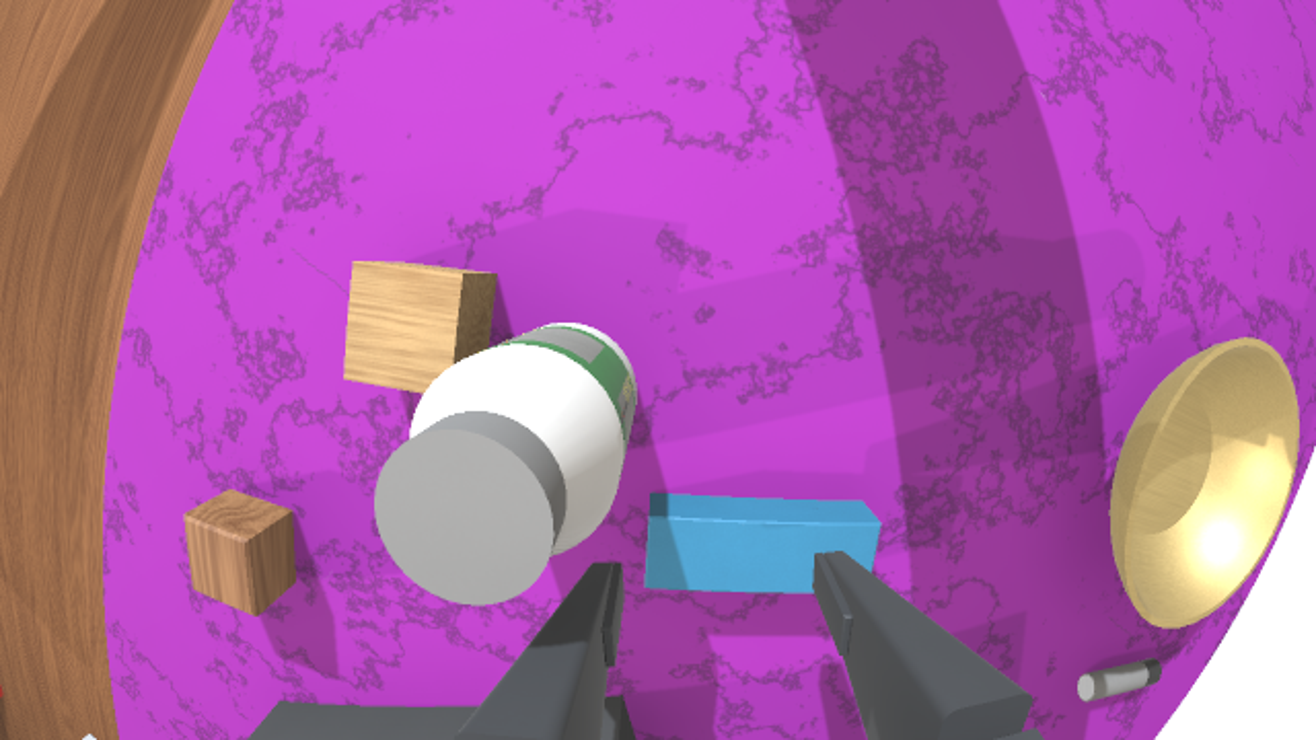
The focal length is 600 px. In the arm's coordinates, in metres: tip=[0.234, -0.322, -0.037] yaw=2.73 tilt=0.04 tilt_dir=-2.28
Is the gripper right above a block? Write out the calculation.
Block: pixel (751, 541)
Going straight down, the gripper lands at: (712, 536)
Error right in the picture ≈ 0.012 m
Error up in the picture ≈ -0.002 m
Picture right, in the arm's axes = (cos(yaw), sin(yaw)) = (cos(2.73), sin(2.73)) = (-0.916, 0.400)
Picture up, in the arm's axes = (-sin(yaw), cos(yaw)) = (-0.400, -0.916)
Move = error right × picture right + error up × picture up = 0.012 × (-0.916, 0.400) + (-0.002) × (-0.400, -0.916) = (-0.010, 0.007) m
New position = tip + move = (0.234, -0.322) + (-0.010, 0.007) = (0.224, -0.315) m
Distance to move = √((-0.010)² + 0.007²) = 0.012 m
Lined up (within 0.02 m)? 0.012 < 0.02, so yes
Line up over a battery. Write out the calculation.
Battery: pixel (1119, 679)
Going straight down, the gripper lands at: (712, 536)
Error right in the picture ≈ 0.198 m
Error up in the picture ≈ -0.106 m
Picture right, in the arm's axes = (cos(yaw), sin(yaw)) = (cos(2.73), sin(2.73)) = (-0.916, 0.400)
Picture up, in the arm's axes = (-sin(yaw), cos(yaw)) = (-0.400, -0.916)
Move = error right × picture right + error up × picture up = 0.198 × (-0.916, 0.400) + (-0.106) × (-0.400, -0.916) = (-0.139, 0.176) m
New position = tip + move = (0.234, -0.322) + (-0.139, 0.176) = (0.095, -0.146) m
Distance to move = √((-0.139)² + 0.176²) = 0.224 m
Lined up already (within 0.02 m)? 0.224 ≥ 0.02, so no
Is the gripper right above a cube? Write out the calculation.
Cube: pixel (414, 321)
Going straight down, the gripper lands at: (712, 536)
Error right in the picture ≈ -0.082 m
Error up in the picture ≈ 0.070 m
Picture right, in the arm's axes = (cos(yaw), sin(yaw)) = (cos(2.73), sin(2.73)) = (-0.916, 0.400)
Picture up, in the arm's axes = (-sin(yaw), cos(yaw)) = (-0.400, -0.916)
Move = error right × picture right + error up × picture up = -0.082 × (-0.916, 0.400) + 0.070 × (-0.400, -0.916) = (0.047, -0.097) m
New position = tip + move = (0.234, -0.322) + (0.047, -0.097) = (0.281, -0.419) m
Distance to move = √(0.047² + (-0.097)²) = 0.108 m
Lined up (within 0.02 m)? 0.108 ≥ 0.02, so no
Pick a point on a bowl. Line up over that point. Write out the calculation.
Bowl: pixel (1203, 482)
Going straight down, the gripper lands at: (712, 536)
Error right in the picture ≈ 0.233 m
Error up in the picture ≈ -0.012 m (measured in the arm's xy plane; from this camera angle, the point appears above the landing spot)
Picture right, in the arm's axes = (cos(yaw), sin(yaw)) = (cos(2.73), sin(2.73)) = (-0.916, 0.400)
Picture up, in the arm's axes = (-sin(yaw), cos(yaw)) = (-0.400, -0.916)
Move = error right × picture right + error up × picture up = 0.233 × (-0.916, 0.400) + (-0.012) × (-0.400, -0.916) = (-0.209, 0.104) m
New position = tip + move = (0.234, -0.322) + (-0.209, 0.104) = (0.025, -0.218) m
Distance to move = √((-0.209)² + 0.104²) = 0.233 m
Lined up already (within 0.02 m)? 0.233 ≥ 0.02, so no
